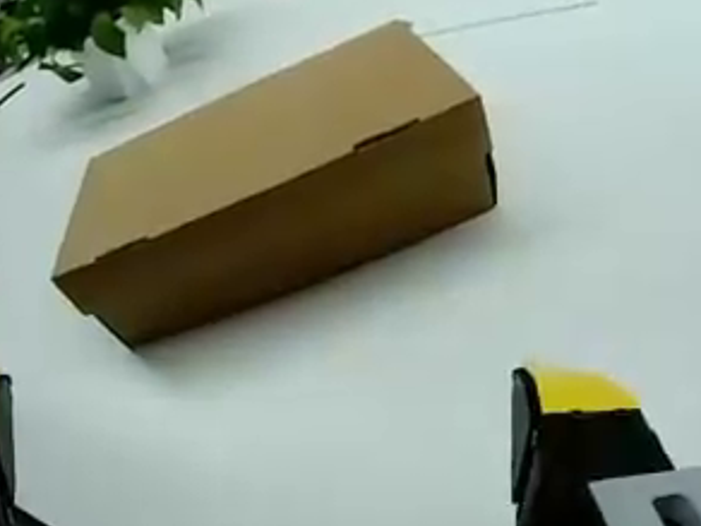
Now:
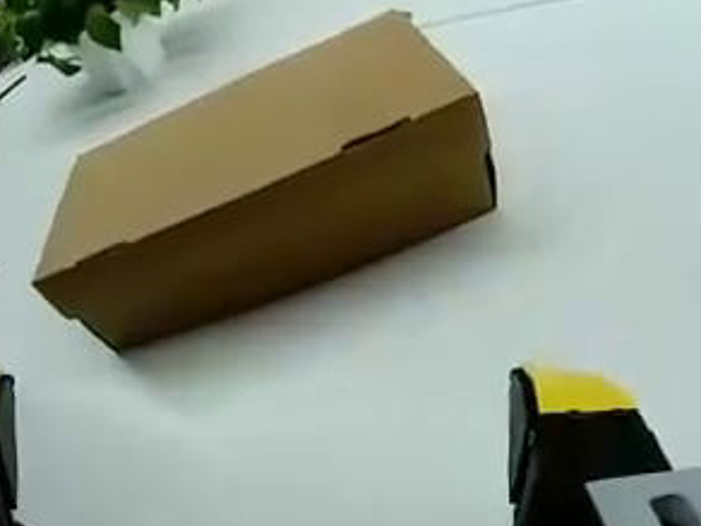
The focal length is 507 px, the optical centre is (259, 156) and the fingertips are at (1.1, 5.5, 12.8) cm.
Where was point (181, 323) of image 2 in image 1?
[188, 320]
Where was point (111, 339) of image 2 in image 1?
[125, 336]
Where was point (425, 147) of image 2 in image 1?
[429, 148]
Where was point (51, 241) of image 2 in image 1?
[68, 239]
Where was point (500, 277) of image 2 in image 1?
[491, 277]
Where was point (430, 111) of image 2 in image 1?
[438, 113]
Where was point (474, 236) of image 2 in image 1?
[471, 234]
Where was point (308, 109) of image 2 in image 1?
[318, 112]
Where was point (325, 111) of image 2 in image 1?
[335, 114]
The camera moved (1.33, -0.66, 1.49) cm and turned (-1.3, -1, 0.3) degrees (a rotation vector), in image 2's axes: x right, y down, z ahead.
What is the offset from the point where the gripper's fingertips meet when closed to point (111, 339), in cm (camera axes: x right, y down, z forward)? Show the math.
Match in image 1: (125, 336)
Lens distortion: noticeable, but triangulation still works here
Without the rotation = (125, 336) rotated by (1.3, 1, -0.3) degrees = (136, 323)
Disparity in x = 136 − 111 = 25 px
Pixels from centre = 136 − 259 = -123 px
Depth = (focal length × move right − pixels from centre × move ahead) ÷ disparity = (507 × 1.33 − (-123) × 1.49) ÷ 25 = (674.31 − (-183.27)) ÷ 25 = 857.58 ÷ 25 = 34.3 cm
Right of the camera ≈ -10.8 cm
Down from the camera ≈ 13.4 cm
From the fingertips = (right, down, depth) − fingertips = (-10.8, 13.4, 34.3) − (1.1, 5.5, 12.8) = (-11.9, 7.9, 21.5) cm
Would the fingertips close on that exact spot? no
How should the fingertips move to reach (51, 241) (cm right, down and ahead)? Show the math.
Match in image 1: (68, 239)
Lens distortion: too large to triangulate
Depth ≈ 33.0 cm
Right of the camera ≈ -14.5 cm
Down from the camera ≈ 5.9 cm
From the fingertips = (right, down, depth) − fingertips = (-14.5, 5.9, 33.0) − (1.1, 5.5, 12.8) = (-15.6, 0.4, 20.2) cm
Would the fingertips close on that exact spot? no
